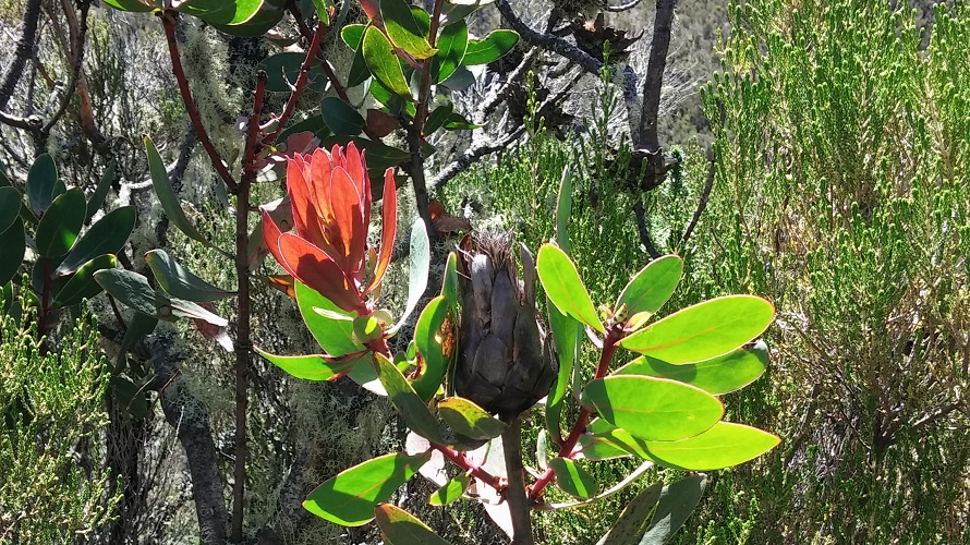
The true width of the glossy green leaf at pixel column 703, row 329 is 30 mm.
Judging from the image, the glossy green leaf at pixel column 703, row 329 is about 85 mm long.
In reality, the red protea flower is 80 mm wide.
